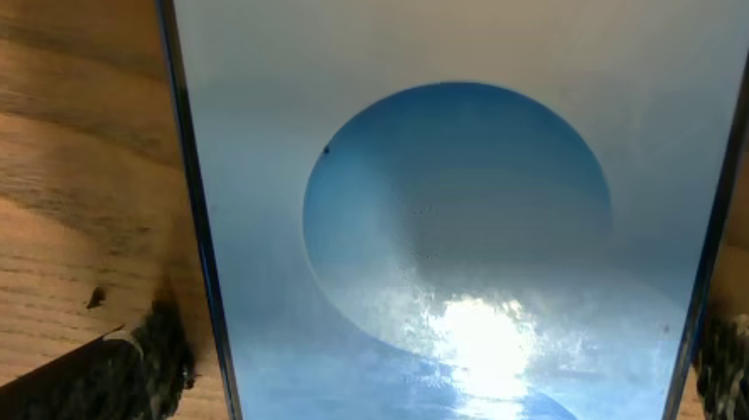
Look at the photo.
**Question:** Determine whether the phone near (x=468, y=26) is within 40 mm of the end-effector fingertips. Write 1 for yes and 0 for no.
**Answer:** 0

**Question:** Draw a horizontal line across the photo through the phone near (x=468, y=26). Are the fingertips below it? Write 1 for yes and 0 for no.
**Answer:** 1

